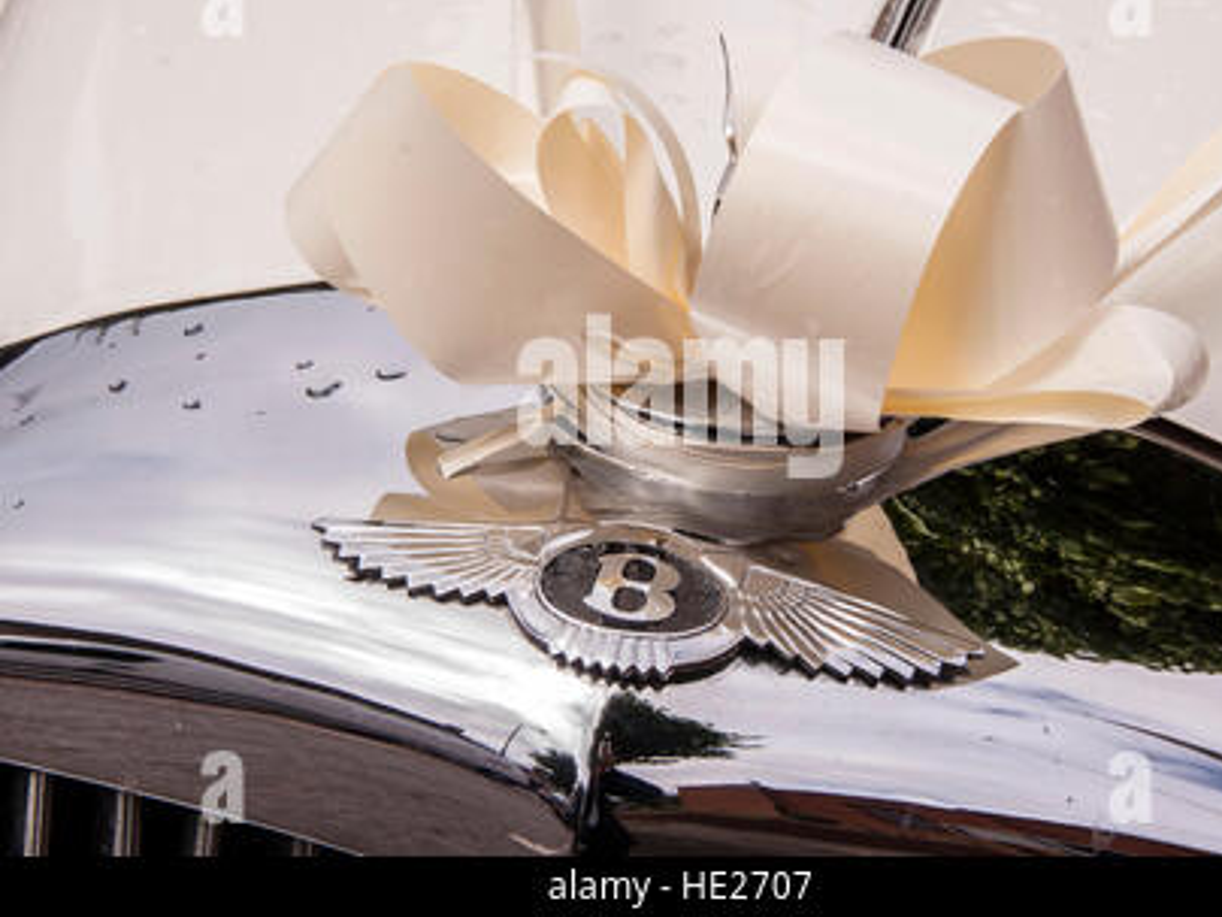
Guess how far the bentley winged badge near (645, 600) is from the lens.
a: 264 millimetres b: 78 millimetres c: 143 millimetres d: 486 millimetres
d

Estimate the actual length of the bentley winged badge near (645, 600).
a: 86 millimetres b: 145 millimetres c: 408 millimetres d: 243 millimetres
b

